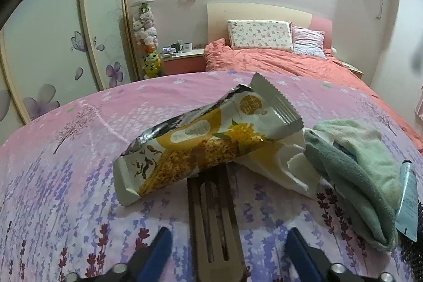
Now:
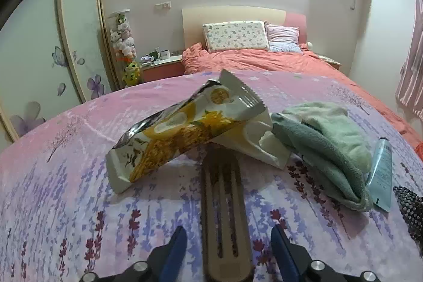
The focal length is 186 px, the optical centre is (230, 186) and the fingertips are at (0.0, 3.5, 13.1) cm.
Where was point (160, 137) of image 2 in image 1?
[177, 149]
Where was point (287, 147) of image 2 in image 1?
[320, 174]
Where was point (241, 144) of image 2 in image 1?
[270, 169]
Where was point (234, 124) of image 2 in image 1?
[265, 143]
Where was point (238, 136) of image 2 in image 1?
[269, 159]
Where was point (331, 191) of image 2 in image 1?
[359, 228]
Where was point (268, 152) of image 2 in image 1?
[299, 179]
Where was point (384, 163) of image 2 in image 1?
[411, 189]
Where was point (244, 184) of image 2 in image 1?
[269, 212]
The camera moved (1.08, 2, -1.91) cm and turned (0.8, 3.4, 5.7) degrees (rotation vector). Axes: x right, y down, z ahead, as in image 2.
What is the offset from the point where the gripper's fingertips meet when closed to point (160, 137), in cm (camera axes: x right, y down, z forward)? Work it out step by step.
Same point in image 1: (177, 149)
Lens distortion: too large to triangulate
Depth ≈ 14.0 cm
Right of the camera ≈ -5.7 cm
Down from the camera ≈ -3.9 cm
From the fingertips = (right, down, depth) - fingertips = (-5.7, -3.9, 14.0) - (0.0, 3.5, 13.1) = (-5.7, -7.4, 0.9) cm
Would the fingertips close on that exact spot? no
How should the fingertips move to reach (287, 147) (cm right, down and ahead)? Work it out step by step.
Same point in image 1: (320, 174)
Lens distortion: small
With the camera's turn undone = (320, 174) rotated by (-0.8, -3.4, -5.7) degrees = (305, 169)
Shift in y = 169 - 147 = 22 px
Pixels from centre = 169 - 186 = -17 px
Depth = (focal length * move down - pixels from centre * move ahead) / shift = (186 * 2 - (-17) * (-1.91)) / 22 = (372 - 32.47) / 22 = 339.53 / 22 = 15.4 cm
Right of the camera ≈ 5.1 cm
Down from the camera ≈ -3.4 cm
From the fingertips = (right, down, depth) - fingertips = (5.1, -3.4, 15.4) - (0.0, 3.5, 13.1) = (5.1, -6.9, 2.3) cm
Would the fingertips close on that exact spot? no
